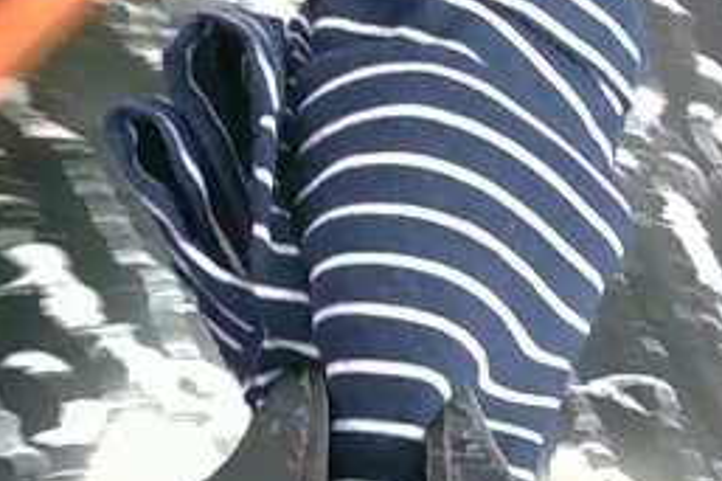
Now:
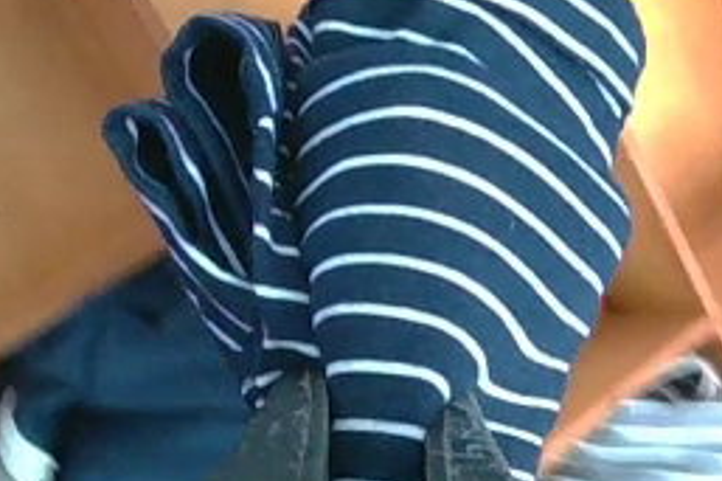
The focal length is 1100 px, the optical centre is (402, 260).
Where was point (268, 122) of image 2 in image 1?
moved
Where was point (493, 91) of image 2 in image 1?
moved
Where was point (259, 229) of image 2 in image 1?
moved
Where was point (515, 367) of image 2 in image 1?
moved
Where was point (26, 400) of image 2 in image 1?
out of view
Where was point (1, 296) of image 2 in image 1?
out of view
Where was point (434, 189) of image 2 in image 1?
moved
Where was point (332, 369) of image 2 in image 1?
moved
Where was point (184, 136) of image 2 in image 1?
moved
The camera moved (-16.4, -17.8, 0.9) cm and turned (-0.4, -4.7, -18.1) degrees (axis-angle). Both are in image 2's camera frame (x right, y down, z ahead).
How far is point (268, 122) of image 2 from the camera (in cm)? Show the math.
In image 1: it moved, so can't triangulate
Depth by eye ≈ 14.4 cm
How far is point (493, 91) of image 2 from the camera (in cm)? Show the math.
In image 1: it moved, so can't triangulate
Depth by eye ≈ 14.5 cm
